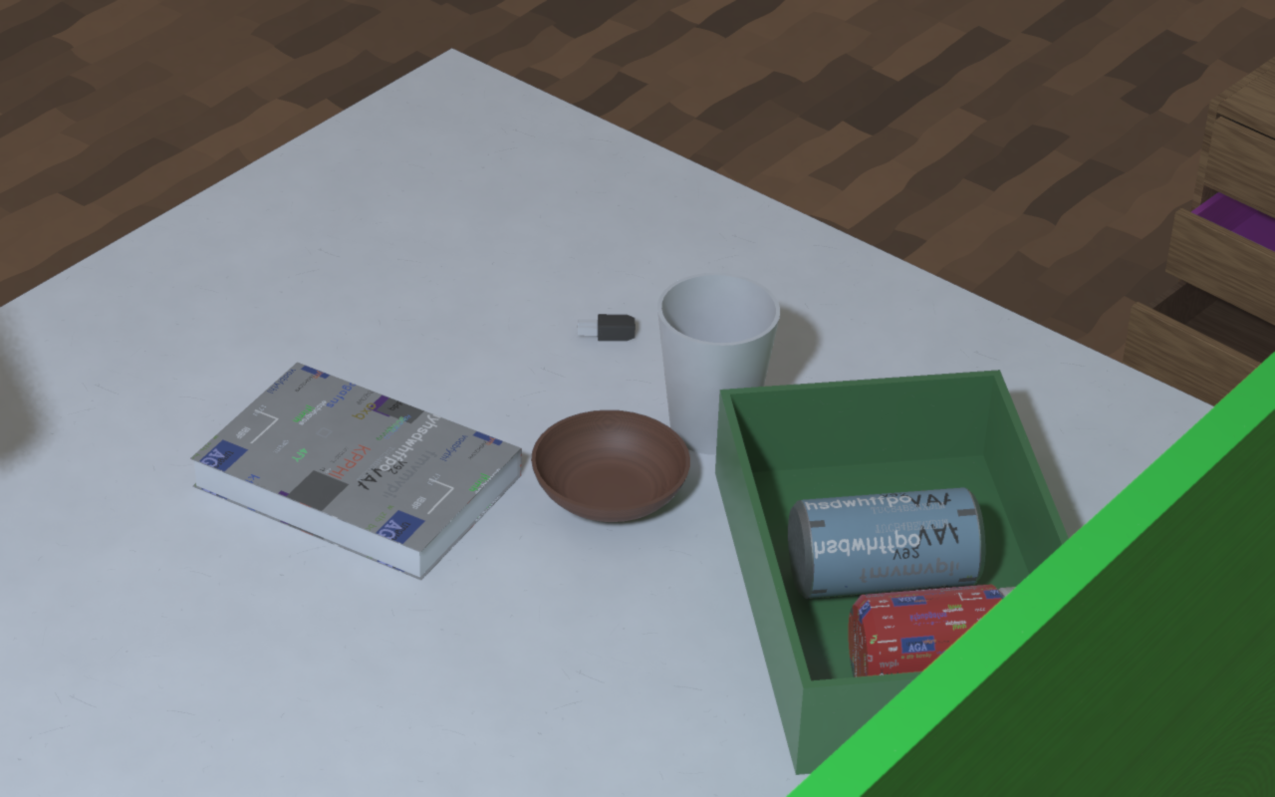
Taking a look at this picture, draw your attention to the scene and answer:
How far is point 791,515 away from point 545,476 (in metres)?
0.18

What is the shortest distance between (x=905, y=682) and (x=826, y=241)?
582 millimetres

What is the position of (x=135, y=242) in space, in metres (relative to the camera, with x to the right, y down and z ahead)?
(-0.391, -0.122, 2.240)

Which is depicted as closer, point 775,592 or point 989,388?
point 775,592

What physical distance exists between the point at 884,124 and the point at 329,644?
2.30 m

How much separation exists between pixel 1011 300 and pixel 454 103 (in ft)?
4.81

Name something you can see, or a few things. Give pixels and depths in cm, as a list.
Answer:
- book [358,469]: 198.9 cm
- bowl [611,464]: 203.5 cm

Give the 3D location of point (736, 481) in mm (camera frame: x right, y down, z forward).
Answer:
(67, 56, 1948)

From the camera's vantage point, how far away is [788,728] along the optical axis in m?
1.82

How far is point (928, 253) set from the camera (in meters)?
3.81

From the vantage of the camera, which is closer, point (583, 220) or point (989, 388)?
point (989, 388)

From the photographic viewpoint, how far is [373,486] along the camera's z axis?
6.478 feet

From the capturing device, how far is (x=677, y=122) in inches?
159.20

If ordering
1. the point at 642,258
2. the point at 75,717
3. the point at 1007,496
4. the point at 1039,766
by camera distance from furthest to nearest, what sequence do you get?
the point at 642,258 → the point at 1007,496 → the point at 75,717 → the point at 1039,766

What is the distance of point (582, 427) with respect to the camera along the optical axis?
2036mm

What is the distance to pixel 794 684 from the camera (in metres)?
1.79

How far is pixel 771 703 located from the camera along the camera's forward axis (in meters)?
1.85

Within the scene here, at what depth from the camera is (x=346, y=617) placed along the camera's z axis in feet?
6.26
